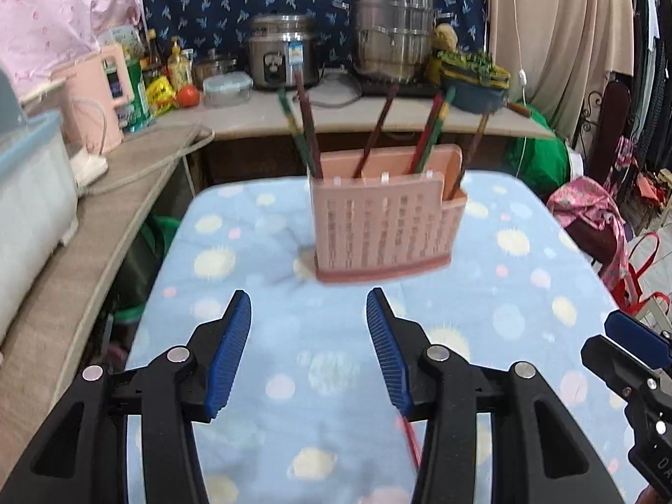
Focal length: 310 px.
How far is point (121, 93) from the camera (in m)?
0.61
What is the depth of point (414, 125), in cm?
71.1
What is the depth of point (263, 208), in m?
0.51
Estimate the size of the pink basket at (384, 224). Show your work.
Actual size ≈ 15.7 cm
Edges: (385, 148), (394, 276)
Size in pixels = √((394 - 385)² + (276 - 148)²) = 128 px
